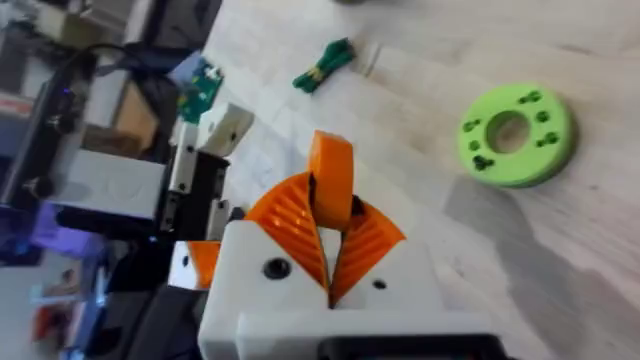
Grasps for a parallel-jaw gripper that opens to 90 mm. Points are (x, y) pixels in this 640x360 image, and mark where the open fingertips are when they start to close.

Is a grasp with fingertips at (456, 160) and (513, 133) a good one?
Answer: Yes

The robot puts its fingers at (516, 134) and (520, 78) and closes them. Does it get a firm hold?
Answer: Yes

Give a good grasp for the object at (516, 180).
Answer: [[510, 134], [593, 120]]

